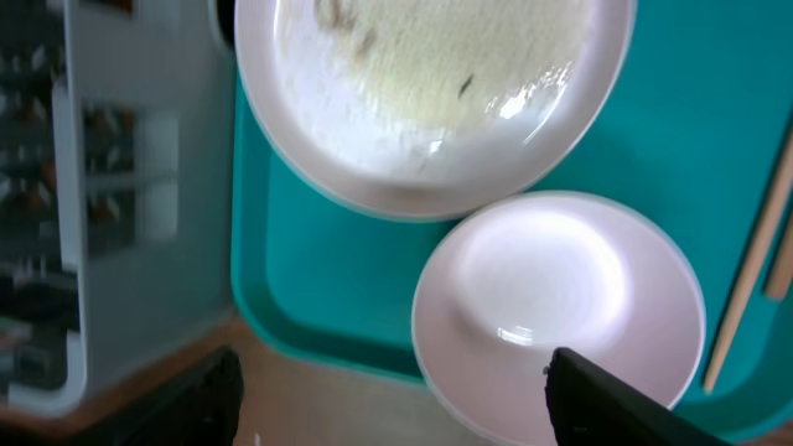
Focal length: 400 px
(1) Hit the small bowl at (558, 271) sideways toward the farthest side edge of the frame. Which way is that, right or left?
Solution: Left.
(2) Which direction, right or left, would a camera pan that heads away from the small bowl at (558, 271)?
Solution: Left.
